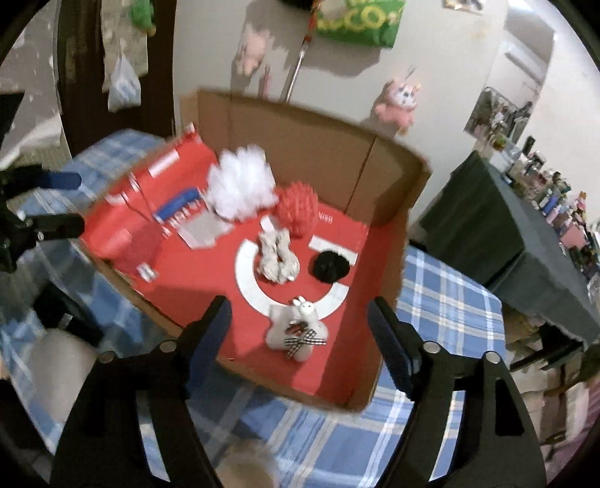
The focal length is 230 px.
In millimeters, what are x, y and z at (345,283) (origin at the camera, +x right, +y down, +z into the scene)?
(57, 54, 273)

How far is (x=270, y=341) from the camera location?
20.6cm

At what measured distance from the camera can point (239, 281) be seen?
0.249m

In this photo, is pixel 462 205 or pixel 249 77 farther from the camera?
pixel 249 77

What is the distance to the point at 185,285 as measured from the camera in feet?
0.762

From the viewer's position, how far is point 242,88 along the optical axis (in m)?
1.085

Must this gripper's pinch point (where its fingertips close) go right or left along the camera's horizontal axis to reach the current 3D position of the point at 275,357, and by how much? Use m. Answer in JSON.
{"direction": "left", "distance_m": 0.023}

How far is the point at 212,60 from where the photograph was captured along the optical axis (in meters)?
0.994

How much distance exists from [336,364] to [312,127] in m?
0.280

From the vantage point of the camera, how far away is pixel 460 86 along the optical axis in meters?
0.658

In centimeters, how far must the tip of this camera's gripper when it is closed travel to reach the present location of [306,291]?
13.2

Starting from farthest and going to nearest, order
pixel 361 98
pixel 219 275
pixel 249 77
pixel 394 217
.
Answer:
pixel 249 77 → pixel 361 98 → pixel 394 217 → pixel 219 275

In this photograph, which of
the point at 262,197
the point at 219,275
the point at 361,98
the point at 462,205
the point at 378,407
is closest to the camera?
the point at 378,407

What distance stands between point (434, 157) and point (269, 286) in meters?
1.096

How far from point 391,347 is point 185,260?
0.243 m

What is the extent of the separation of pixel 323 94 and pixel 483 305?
3.557ft

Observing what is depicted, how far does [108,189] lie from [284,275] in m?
0.256

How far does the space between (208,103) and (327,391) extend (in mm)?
413

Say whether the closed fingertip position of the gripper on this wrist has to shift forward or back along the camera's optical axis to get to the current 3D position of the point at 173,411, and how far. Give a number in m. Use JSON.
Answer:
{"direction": "back", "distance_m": 0.086}

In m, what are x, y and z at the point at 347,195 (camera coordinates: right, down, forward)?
(0.071, -0.063, 0.326)

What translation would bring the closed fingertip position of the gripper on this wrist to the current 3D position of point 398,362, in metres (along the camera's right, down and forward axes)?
(0.036, 0.009, -0.058)

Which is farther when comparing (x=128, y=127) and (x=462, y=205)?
(x=128, y=127)

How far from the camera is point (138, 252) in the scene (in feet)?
0.705

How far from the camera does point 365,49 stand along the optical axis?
0.734m

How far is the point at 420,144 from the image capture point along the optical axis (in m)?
0.944

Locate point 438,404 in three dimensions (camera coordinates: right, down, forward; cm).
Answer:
(4.0, 4.6, 4.4)

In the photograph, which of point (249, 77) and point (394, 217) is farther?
point (249, 77)
